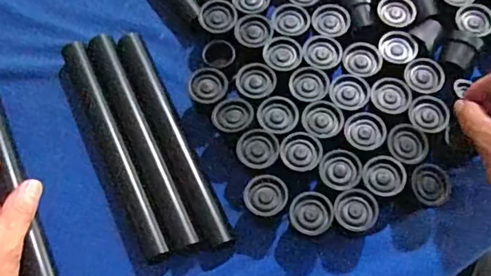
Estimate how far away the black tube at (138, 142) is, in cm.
43.3
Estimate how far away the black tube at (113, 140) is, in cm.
42.4
